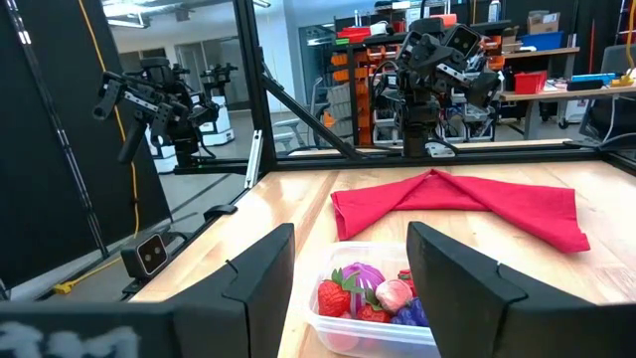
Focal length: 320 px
What distance is the strawberry near (336, 287) from the robot's fingertips? Answer in mm. Roughly is fine. Number only.
202
Tell me the sideways distance I'd have to cover to line up with the container near (359, 338). Answer in mm. Roughly is fine. Number only. Use signs: + is right.
+22
how far forward along the gripper's pointing direction is the container near (359, 338) relative to the finger tips
Answer in mm. Roughly is fine. Number only.
103
Find the gripper-frame vertical offset from the pointing axis to the container near (359, 338). Answer in mm. Roughly is fine. Number only. Use signs: + is up.
-158
